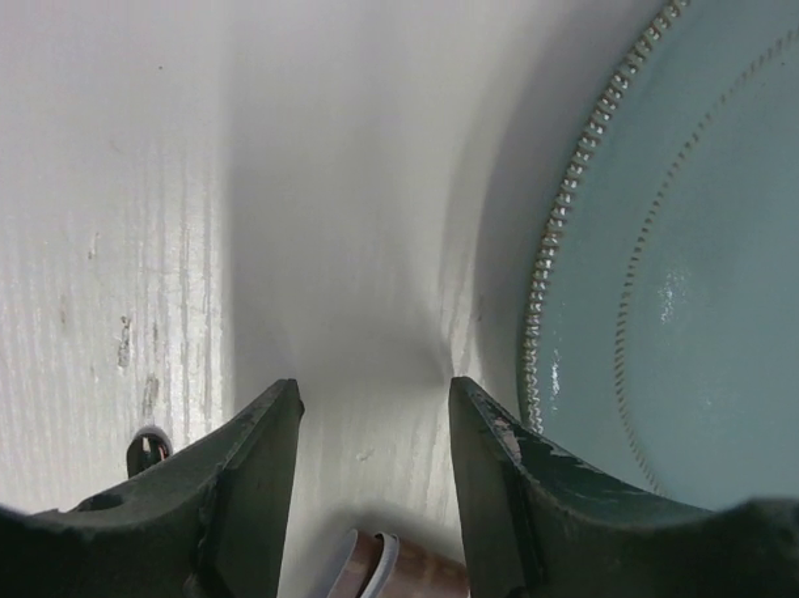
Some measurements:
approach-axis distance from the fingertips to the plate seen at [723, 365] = 0.7 centimeters
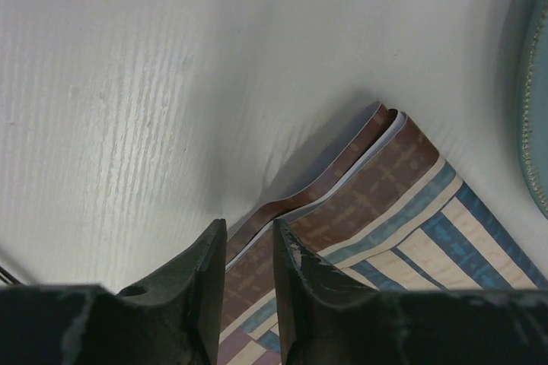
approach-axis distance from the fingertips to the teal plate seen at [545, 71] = 3.7 centimeters
